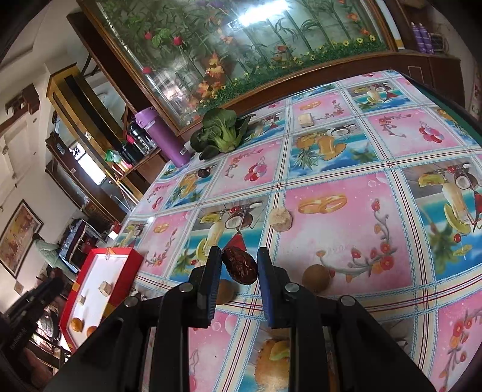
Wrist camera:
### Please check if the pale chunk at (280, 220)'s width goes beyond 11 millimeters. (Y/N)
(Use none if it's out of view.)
Y

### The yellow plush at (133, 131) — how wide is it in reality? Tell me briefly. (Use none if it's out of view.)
none

